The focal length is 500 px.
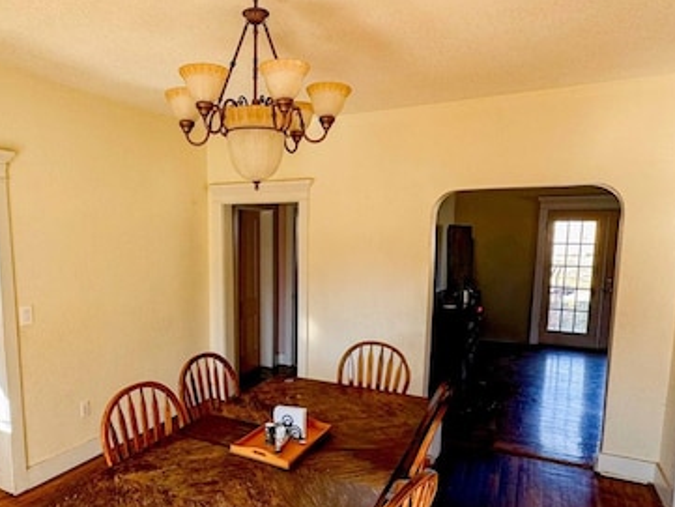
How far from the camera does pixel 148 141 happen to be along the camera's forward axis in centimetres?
380

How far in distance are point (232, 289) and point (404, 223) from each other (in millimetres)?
1730

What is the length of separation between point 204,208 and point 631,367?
344 cm

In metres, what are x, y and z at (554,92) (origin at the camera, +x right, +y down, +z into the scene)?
(1.35, -1.01, 3.55)

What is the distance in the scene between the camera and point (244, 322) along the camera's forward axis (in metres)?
5.18

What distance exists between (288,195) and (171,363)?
174cm

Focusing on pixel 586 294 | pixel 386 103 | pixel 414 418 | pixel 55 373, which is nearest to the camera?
pixel 414 418

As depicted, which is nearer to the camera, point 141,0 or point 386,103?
point 141,0

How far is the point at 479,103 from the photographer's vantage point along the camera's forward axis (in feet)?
12.2

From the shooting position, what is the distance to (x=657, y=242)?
3394 mm

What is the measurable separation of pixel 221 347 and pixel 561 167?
3.06m

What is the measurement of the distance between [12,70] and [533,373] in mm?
5947

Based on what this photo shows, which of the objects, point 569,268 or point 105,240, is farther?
point 569,268

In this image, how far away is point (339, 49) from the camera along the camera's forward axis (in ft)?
8.83

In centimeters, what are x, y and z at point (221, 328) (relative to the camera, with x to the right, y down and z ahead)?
(-110, 71, 452)

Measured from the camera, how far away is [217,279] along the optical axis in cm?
451

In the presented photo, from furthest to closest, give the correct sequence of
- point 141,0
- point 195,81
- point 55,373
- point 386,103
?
point 386,103
point 55,373
point 141,0
point 195,81

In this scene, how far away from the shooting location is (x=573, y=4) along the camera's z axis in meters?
2.32

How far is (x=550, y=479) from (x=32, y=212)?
372 centimetres

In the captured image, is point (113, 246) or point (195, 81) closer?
point (195, 81)

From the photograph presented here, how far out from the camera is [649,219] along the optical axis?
3.40 m

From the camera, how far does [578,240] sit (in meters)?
7.80

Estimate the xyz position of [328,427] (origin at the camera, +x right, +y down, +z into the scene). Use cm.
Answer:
(-6, 80, 224)
